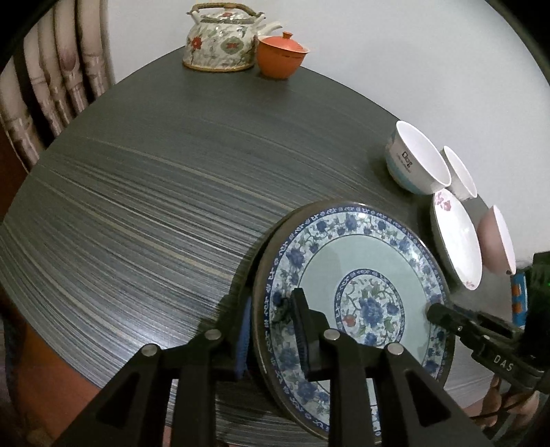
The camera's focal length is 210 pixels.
As seen in the photo, which lies farther from the camera: the spot at pixel (172, 118) or the spot at pixel (368, 179)?
Answer: The spot at pixel (368, 179).
What's the distance from my viewpoint to the spot at pixel (407, 328)?
Answer: 0.148 m.
quick check: the spot at pixel (353, 176) or the spot at pixel (278, 319) closer to cam?
Answer: The spot at pixel (278, 319).
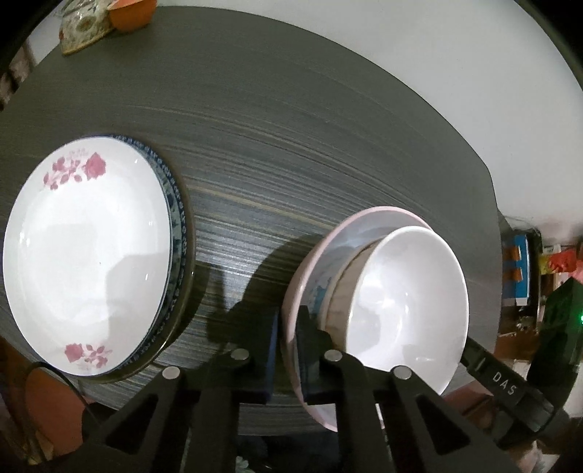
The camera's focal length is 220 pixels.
As seen in the photo, which lies farther from the camera: the spot at pixel (313, 238) or the spot at pixel (210, 194)?
Answer: The spot at pixel (313, 238).
What's the distance from my viewpoint to the spot at pixel (234, 184)?
Answer: 0.156 m.
quick check: the spot at pixel (177, 295) or the spot at pixel (332, 132) closer to cam?
Answer: The spot at pixel (177, 295).
